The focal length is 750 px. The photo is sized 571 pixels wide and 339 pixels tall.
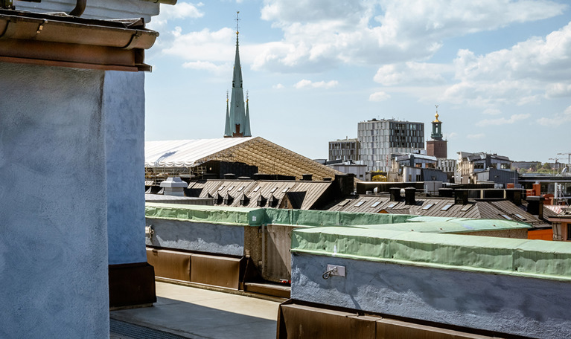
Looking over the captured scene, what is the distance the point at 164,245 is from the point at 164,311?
10.2 feet

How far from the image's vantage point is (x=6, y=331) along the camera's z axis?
620 centimetres

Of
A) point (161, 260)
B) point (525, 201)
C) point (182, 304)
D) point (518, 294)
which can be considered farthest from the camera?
point (525, 201)

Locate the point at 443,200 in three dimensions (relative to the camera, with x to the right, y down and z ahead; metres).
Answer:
(10.79, 2.11, 51.38)

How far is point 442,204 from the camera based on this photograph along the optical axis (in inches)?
1989

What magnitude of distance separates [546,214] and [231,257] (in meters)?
45.1

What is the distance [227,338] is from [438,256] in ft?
12.2

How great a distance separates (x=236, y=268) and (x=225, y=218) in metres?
1.00

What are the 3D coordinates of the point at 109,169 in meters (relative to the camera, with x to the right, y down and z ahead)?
(-3.37, 0.01, 14.41)

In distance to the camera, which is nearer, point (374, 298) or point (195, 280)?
point (374, 298)

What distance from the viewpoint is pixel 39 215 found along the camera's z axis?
20.7 ft

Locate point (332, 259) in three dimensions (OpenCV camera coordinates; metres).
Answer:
(0.64, 1.23, 10.32)

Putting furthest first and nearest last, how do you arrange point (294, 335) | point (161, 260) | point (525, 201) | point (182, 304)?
point (525, 201), point (161, 260), point (182, 304), point (294, 335)

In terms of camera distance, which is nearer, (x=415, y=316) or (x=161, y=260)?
(x=415, y=316)

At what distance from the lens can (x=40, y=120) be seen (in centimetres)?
629

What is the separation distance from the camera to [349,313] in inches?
398

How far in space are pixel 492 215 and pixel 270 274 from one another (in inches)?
1391

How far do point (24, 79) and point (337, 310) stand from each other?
564 centimetres

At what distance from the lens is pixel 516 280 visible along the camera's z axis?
8.55 meters

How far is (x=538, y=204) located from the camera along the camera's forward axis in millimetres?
53719

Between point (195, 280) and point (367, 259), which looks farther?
point (195, 280)

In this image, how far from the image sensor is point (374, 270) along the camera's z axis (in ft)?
32.2

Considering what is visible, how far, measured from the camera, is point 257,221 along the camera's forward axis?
47.4 feet
